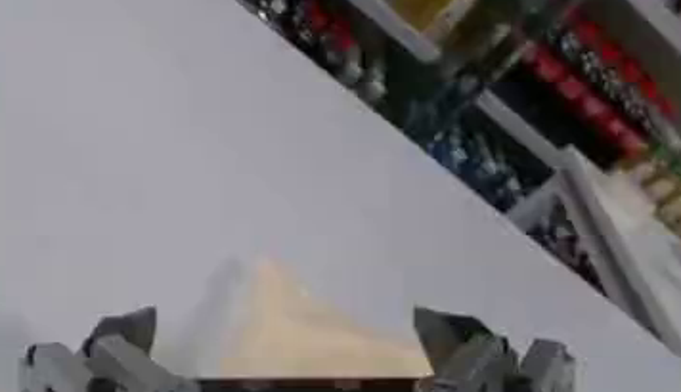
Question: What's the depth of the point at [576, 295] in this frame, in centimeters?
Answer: 70.5 centimeters

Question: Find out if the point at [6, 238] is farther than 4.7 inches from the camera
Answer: yes

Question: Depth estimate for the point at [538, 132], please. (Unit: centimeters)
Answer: 145.7 centimeters

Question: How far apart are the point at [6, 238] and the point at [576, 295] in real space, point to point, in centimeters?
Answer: 60.7 centimeters

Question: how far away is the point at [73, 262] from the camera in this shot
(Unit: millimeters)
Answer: 250 millimeters

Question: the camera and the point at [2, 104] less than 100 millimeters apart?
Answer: no

